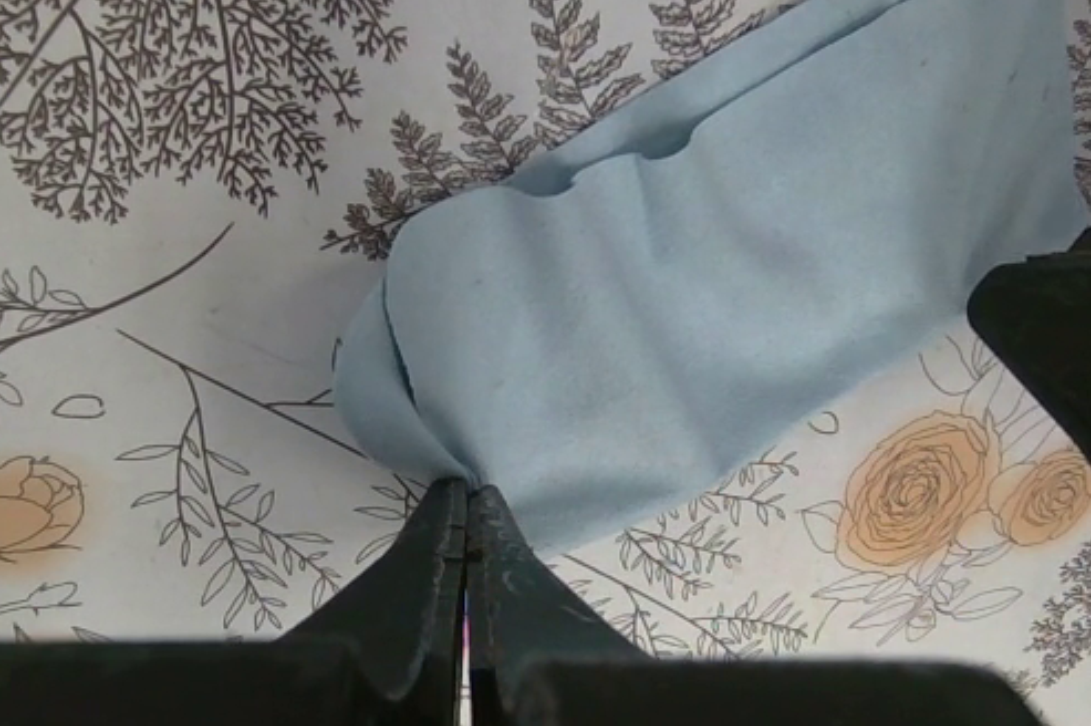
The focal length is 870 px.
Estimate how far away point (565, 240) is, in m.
0.13
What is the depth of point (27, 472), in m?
0.13
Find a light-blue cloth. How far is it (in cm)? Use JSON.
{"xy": [715, 271], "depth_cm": 14.4}
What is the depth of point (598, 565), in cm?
16.8
